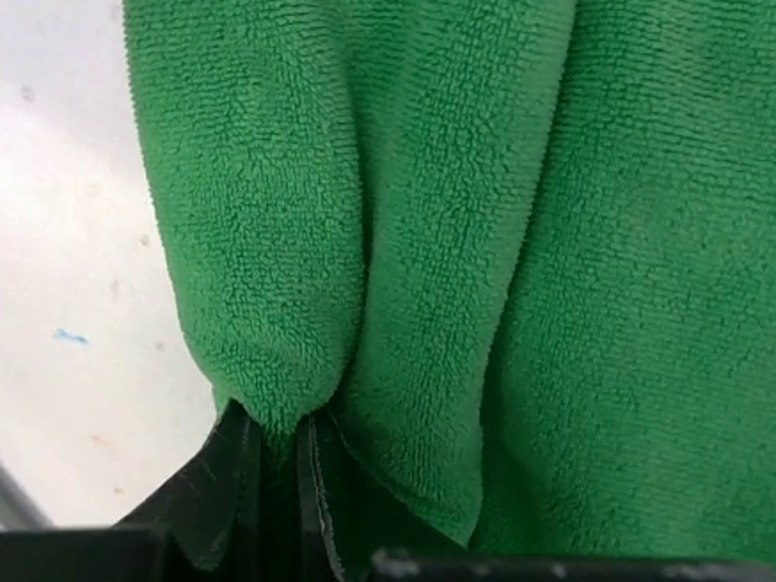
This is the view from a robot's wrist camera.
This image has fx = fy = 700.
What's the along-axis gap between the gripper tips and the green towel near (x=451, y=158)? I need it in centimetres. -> Approximately 1.1 centimetres
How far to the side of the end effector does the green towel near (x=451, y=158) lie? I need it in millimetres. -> Right 28 millimetres
